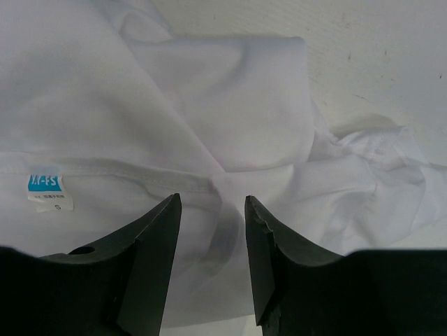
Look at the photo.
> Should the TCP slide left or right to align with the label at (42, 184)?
left
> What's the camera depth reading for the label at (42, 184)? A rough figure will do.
15 centimetres
